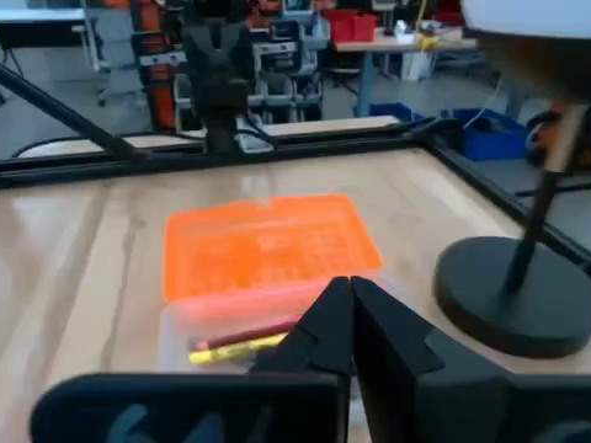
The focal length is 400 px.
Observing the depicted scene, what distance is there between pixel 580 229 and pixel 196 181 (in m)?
2.04

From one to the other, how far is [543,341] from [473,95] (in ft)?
11.74

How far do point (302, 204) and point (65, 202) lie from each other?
1.107 feet

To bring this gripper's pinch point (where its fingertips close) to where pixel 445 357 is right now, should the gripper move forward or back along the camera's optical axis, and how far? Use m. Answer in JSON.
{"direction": "back", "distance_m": 0.047}

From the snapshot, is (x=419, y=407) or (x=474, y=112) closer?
(x=419, y=407)

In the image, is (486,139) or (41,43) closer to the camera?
(486,139)

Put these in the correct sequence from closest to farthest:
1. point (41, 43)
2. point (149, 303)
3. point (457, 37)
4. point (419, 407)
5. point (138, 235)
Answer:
point (419, 407) → point (149, 303) → point (138, 235) → point (457, 37) → point (41, 43)

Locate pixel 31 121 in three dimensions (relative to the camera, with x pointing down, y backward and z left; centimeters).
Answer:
(-71.1, -286.7, 186.8)

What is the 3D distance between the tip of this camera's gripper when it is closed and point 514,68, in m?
0.24

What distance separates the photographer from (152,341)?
359 mm

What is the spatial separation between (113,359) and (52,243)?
218 mm

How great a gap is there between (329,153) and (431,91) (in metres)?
3.24

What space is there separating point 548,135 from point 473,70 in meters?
2.03

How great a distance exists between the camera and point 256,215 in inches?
18.98

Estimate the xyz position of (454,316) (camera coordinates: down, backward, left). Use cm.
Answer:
(8.9, -36.6, -15.0)

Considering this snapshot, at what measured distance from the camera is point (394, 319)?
0.08 m

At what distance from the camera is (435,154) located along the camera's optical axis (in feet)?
2.26

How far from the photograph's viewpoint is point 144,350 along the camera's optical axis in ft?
1.15

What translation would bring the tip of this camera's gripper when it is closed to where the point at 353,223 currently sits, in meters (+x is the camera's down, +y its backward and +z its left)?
(-0.017, -0.367, -0.056)

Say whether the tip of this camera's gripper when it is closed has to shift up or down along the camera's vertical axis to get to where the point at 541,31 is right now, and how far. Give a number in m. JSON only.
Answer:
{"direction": "up", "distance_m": 0.129}

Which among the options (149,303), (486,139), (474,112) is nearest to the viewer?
(149,303)

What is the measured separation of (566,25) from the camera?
0.696 ft

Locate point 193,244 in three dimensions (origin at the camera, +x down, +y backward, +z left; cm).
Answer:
(2.6, -46.3, 11.6)

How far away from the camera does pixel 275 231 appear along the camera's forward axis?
19.06 inches

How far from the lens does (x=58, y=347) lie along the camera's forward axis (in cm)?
35.4

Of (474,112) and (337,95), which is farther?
(337,95)

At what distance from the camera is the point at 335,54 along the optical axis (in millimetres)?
2394
